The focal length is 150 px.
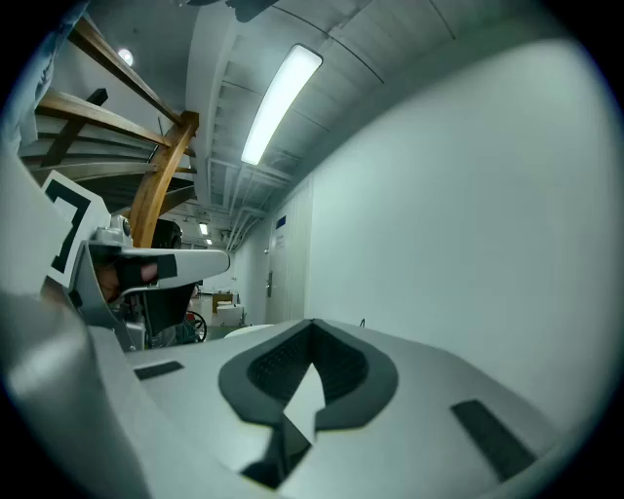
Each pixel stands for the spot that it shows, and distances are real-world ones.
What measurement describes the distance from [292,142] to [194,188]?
4.797 feet

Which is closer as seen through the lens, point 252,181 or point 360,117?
point 360,117

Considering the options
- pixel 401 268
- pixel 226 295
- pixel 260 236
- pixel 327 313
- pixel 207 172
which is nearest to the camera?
pixel 401 268

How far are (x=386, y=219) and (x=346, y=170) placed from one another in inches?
18.61

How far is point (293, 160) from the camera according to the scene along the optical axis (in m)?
1.477

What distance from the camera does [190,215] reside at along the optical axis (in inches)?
92.26

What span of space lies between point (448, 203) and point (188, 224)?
389.3 cm

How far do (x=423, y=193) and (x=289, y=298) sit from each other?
4.008ft

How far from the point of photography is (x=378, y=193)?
27.17 inches

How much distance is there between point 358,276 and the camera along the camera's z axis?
744mm

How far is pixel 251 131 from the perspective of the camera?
89.6 cm

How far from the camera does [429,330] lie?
43.3 centimetres

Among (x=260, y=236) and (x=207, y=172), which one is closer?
(x=207, y=172)

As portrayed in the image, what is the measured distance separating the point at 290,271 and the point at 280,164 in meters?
1.204

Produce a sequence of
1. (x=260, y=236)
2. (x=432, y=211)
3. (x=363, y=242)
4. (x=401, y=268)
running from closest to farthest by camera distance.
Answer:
(x=432, y=211)
(x=401, y=268)
(x=363, y=242)
(x=260, y=236)

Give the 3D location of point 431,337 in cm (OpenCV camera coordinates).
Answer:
(44.9, 33.4, 42.0)

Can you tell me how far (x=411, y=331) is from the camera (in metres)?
0.488

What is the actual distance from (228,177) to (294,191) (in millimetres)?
829

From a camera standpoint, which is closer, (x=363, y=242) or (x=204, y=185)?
(x=363, y=242)

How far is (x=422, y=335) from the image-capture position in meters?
0.449

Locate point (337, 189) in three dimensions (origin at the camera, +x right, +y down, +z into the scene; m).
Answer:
(0.168, -0.401, 0.938)

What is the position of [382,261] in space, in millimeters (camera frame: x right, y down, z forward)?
(323, 56, 644)

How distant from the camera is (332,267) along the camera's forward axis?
2.962 feet
